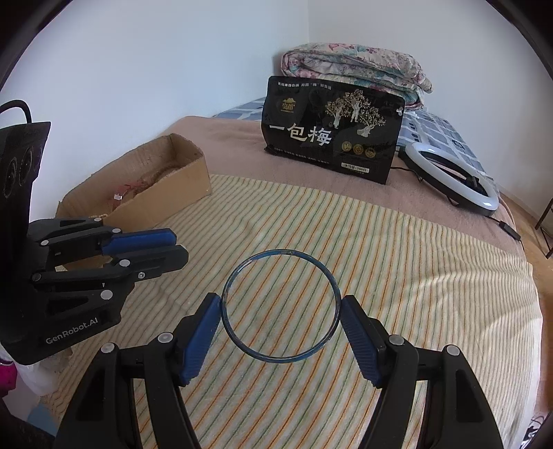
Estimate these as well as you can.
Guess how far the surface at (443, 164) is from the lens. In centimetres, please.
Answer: approx. 38.7 cm
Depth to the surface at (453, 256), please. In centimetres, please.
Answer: approx. 20.5 cm
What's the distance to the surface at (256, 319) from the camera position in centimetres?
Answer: approx. 17.8 cm
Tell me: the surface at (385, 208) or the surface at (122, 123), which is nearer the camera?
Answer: the surface at (385, 208)
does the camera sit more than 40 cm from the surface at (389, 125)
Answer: no
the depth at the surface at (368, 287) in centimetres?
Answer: approx. 19.2 cm
